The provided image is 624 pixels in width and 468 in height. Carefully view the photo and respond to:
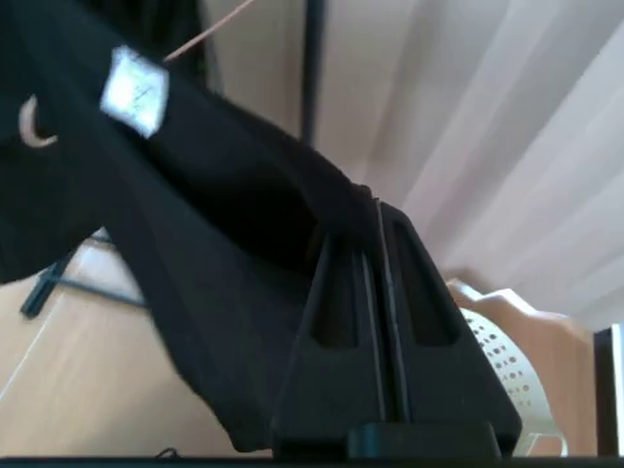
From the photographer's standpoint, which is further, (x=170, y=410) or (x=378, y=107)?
(x=170, y=410)

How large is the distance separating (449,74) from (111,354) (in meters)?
1.138

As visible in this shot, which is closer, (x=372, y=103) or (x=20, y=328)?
(x=372, y=103)

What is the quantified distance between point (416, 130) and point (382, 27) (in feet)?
0.743

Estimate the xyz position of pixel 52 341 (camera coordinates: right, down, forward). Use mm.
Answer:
(-739, 306, 1230)

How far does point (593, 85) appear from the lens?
0.632 metres

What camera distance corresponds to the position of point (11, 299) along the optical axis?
4.201ft

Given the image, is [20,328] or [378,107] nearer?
[378,107]

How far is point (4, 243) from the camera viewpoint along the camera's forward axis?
0.629m

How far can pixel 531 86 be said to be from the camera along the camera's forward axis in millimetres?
658

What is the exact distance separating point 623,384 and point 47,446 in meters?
1.551

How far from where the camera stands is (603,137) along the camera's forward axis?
72.0 centimetres

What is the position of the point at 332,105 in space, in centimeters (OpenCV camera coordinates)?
(4.1, -26.0, 85.0)

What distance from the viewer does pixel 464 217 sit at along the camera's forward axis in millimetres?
1058

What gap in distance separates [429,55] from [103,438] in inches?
47.09

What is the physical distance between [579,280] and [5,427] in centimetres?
164.6

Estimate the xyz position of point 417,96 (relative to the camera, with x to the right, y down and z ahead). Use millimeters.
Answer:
(187, -243, 732)

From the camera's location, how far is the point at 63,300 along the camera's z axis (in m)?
1.286

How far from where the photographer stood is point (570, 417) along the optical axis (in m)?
1.210

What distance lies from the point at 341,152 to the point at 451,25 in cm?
41.1

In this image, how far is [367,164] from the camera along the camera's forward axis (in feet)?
3.153
